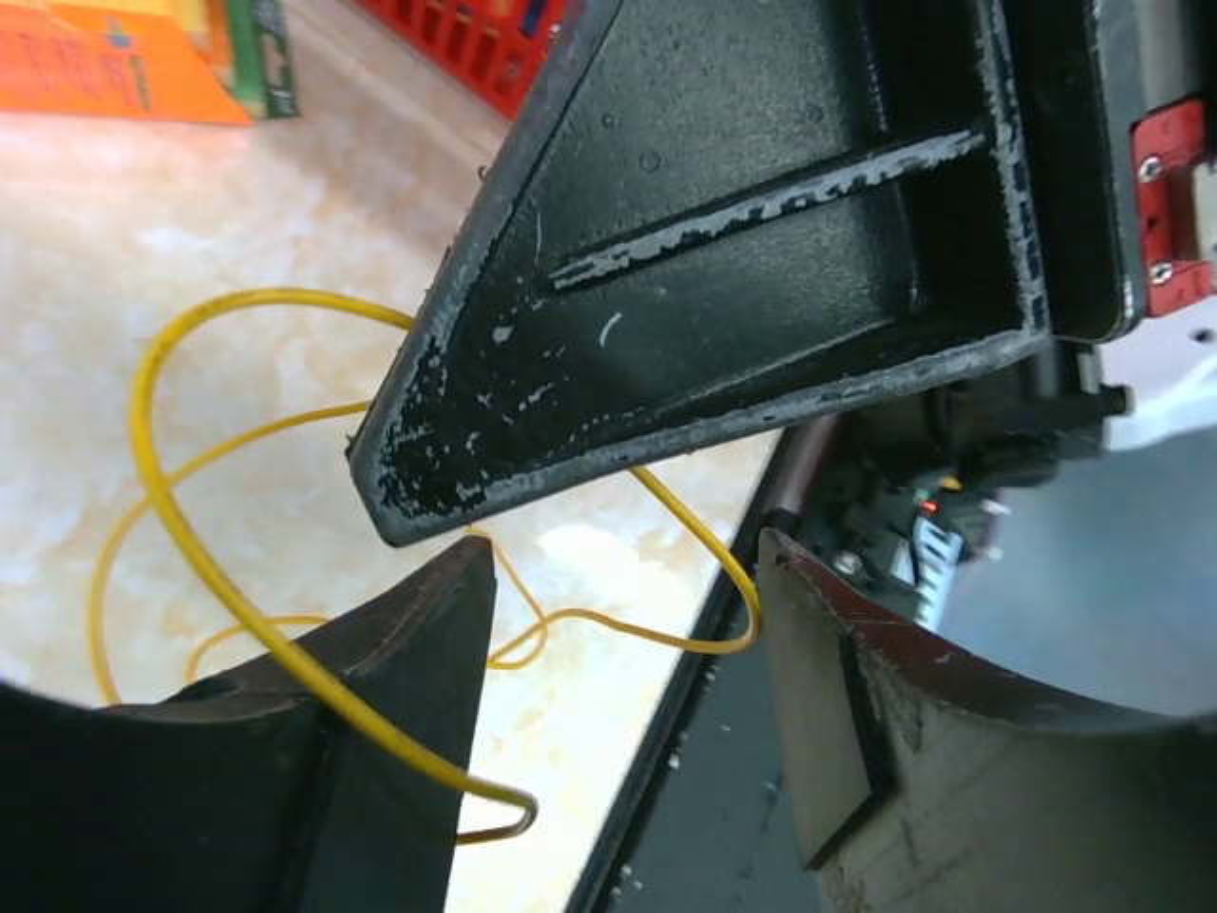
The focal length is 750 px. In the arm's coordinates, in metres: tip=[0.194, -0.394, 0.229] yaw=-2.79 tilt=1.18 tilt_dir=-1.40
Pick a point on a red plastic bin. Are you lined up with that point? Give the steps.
Red plastic bin: at (491, 42)
Going straight down, the gripper lands at: (440, 615)
Error right in the image ≈ -0.004 m
Error up in the image ≈ 0.268 m
Image right, in the arm's axes = (cos(yaw), sin(yaw)) = (cos(-2.79), sin(-2.79)) = (-0.939, -0.344)
Image up, in the arm's axes = (-sin(yaw), cos(yaw)) = (0.344, -0.939)
Move = error right × image right + error up × image up = -0.004 × (-0.939, -0.344) + 0.268 × (0.344, -0.939) = (0.096, -0.250) m
Goal = tip + move = (0.194, -0.394) + (0.096, -0.250) = (0.290, -0.644) m
Length of the move = √(0.096² + (-0.250)²) = 0.268 m
Lined up (within 0.02 m)? 0.268 ≥ 0.02, so no
